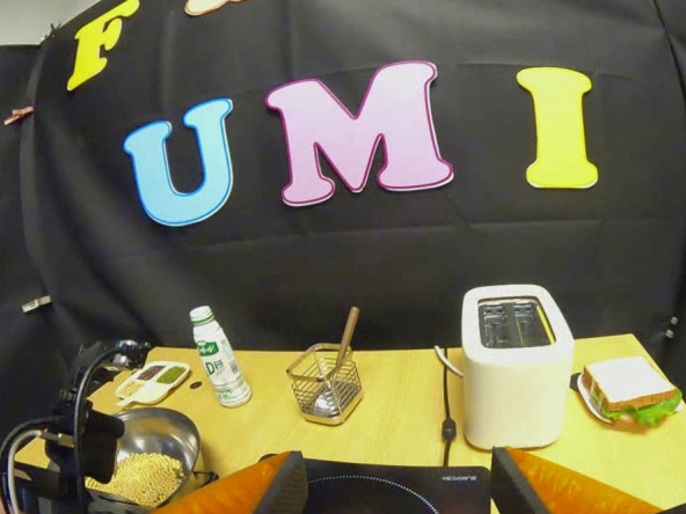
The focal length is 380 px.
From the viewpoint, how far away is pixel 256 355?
2.646 ft

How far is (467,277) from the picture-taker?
0.774 m

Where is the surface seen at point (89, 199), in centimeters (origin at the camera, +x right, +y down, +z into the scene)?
(-74.1, -20.8, 89.3)

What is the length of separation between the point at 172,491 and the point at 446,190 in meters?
0.769

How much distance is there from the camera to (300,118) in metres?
0.776

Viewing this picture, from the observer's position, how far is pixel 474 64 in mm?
665

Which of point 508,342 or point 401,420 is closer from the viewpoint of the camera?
point 508,342

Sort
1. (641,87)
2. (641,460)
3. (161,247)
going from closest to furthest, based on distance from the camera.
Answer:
(641,460)
(641,87)
(161,247)

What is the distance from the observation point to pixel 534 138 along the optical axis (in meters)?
0.672

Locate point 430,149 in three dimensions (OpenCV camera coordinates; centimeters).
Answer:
(17.3, -25.5, 73.0)

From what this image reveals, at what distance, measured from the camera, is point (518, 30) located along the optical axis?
2.036 ft

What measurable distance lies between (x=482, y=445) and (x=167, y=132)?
1.008m

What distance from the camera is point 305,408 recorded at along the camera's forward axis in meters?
0.530

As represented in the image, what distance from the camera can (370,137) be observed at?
753 millimetres

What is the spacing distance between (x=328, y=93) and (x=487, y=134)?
1.156ft

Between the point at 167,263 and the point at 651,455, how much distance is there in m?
1.108

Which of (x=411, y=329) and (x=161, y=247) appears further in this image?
(x=161, y=247)

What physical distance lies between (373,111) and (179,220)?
56.1cm

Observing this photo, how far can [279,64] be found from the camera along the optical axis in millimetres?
757

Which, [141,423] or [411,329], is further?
[411,329]

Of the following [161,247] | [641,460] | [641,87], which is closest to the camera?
[641,460]

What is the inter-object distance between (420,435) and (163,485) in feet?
1.208

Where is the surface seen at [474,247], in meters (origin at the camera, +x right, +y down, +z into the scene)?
(0.276, -0.027, 0.755)
